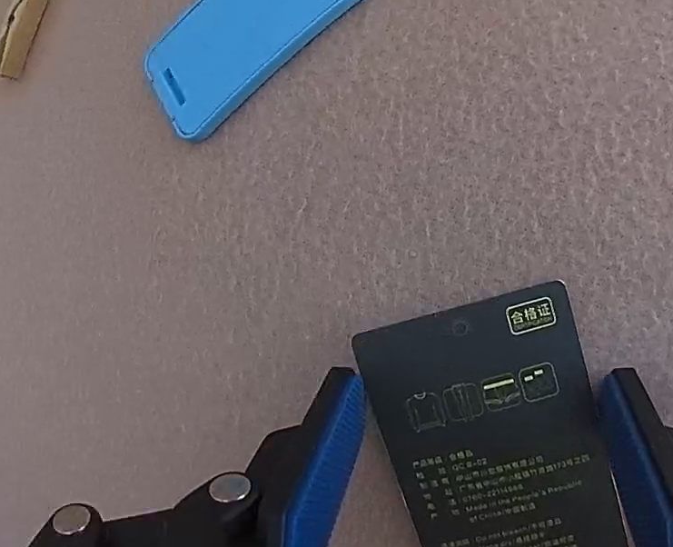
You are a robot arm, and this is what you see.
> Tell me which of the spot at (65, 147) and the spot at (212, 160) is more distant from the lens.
spot at (65, 147)
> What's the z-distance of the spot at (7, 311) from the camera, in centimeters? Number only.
20.9
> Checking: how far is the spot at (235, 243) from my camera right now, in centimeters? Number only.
16.1
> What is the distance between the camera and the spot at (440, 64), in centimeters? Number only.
13.6
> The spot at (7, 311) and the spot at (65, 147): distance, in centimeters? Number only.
7.4
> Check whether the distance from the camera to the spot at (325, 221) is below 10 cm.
no
